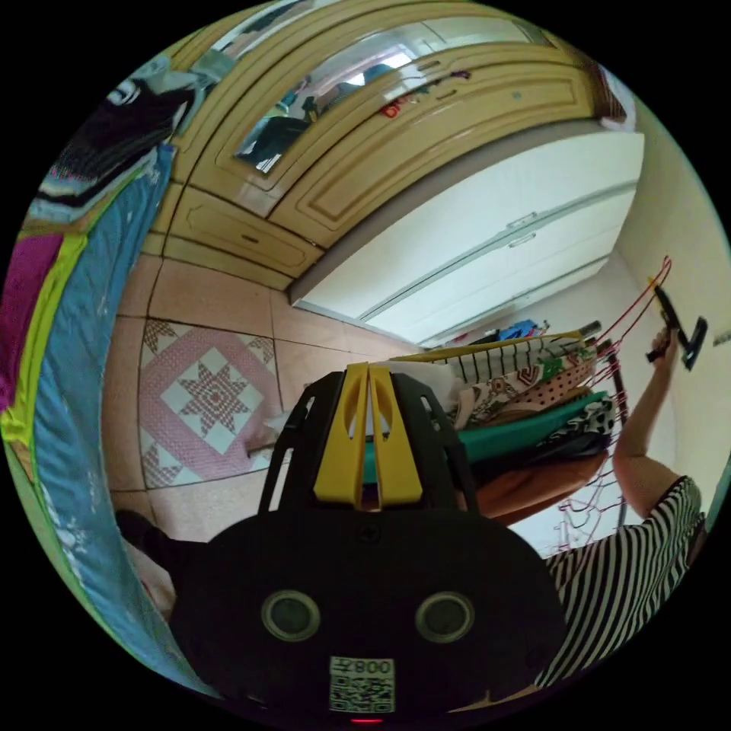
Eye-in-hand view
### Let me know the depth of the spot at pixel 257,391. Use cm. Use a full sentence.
The spot at pixel 257,391 sits 92.2 centimetres from the camera.

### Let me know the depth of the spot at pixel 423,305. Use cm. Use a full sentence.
The spot at pixel 423,305 sits 169.2 centimetres from the camera.

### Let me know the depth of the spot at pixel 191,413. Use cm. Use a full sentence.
The spot at pixel 191,413 sits 64.9 centimetres from the camera.

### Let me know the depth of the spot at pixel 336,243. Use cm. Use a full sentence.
The spot at pixel 336,243 sits 100.4 centimetres from the camera.

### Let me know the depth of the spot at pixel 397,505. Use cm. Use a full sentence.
The spot at pixel 397,505 sits 6.0 centimetres from the camera.

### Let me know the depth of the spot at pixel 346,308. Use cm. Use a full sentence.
The spot at pixel 346,308 sits 147.7 centimetres from the camera.

